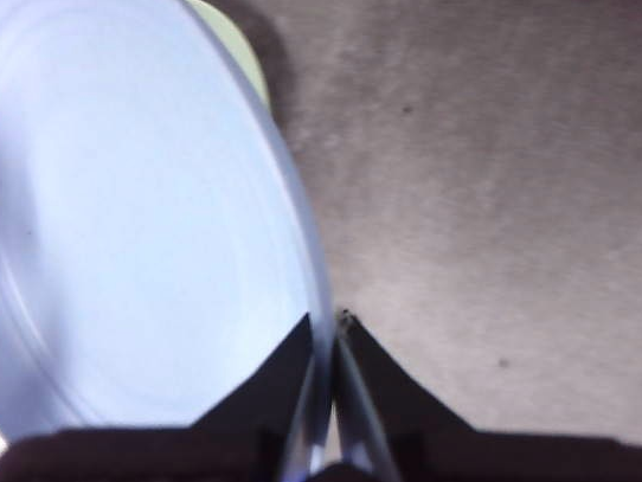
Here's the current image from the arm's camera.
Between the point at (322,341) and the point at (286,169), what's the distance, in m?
Looks like 0.037 metres.
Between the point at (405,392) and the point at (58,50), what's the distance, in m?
Looks like 0.144 metres.
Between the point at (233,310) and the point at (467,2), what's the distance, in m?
Looks like 0.254 metres.
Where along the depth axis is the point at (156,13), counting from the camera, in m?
Close to 0.130 metres.
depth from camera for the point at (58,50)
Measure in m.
That's 0.162 metres.
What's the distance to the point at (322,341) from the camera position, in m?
About 0.115 metres.
